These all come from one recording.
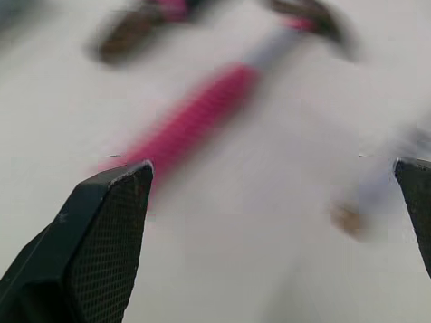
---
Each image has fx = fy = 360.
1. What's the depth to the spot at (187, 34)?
23.5 centimetres
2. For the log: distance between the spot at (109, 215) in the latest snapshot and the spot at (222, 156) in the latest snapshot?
11.4 centimetres
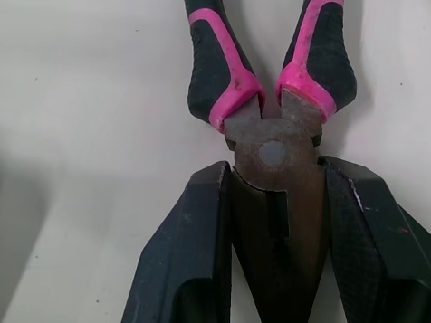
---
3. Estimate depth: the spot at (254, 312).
9.1 centimetres
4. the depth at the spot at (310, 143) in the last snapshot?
8.8 centimetres
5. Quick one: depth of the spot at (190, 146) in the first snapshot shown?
17.7 centimetres
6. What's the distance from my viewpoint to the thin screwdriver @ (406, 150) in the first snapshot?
17.8 centimetres
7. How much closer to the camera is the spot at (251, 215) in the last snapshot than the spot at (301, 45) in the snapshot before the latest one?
13.4 centimetres
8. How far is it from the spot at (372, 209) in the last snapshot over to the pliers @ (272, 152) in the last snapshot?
2.9 centimetres
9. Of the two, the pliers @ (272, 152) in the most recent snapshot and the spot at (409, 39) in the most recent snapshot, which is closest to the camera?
the pliers @ (272, 152) in the most recent snapshot
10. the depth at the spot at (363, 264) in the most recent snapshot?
6.5 centimetres
